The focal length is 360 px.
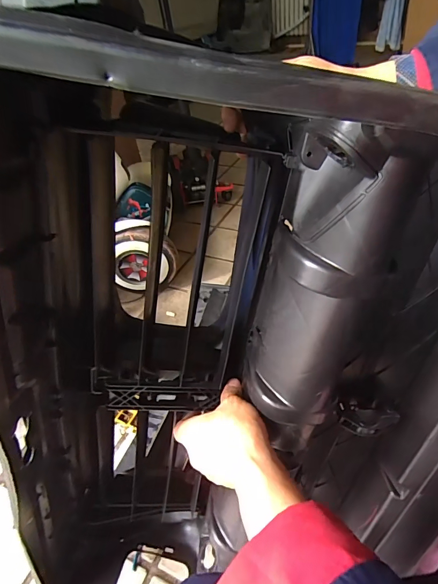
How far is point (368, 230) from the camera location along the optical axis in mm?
262

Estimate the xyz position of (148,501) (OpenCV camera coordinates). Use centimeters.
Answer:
(-12.3, 36.9, 67.1)

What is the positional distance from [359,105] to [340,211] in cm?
10.3

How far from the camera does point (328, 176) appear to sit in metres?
0.28

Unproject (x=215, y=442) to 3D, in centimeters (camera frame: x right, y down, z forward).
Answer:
(-0.2, 15.3, 38.1)

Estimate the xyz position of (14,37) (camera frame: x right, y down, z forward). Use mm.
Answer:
(-90, -113, 159)

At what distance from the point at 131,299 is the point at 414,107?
1.22 metres

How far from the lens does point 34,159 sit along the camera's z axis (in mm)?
277

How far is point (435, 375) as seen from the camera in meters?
0.46

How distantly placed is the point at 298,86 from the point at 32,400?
39.2 cm

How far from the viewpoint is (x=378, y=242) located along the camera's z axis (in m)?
0.27

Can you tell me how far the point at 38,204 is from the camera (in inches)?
12.04

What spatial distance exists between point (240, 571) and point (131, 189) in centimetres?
126.0

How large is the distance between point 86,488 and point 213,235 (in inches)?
44.61

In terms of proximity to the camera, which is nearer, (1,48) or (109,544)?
(1,48)

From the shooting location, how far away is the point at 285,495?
0.30m

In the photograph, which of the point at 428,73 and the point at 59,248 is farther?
the point at 59,248

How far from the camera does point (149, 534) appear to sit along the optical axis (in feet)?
2.25

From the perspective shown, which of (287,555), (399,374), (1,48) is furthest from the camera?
(399,374)

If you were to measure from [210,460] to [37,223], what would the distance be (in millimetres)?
283

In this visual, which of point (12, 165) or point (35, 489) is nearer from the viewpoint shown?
point (12, 165)

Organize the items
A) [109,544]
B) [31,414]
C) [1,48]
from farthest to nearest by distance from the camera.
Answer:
[109,544], [31,414], [1,48]

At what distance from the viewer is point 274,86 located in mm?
166
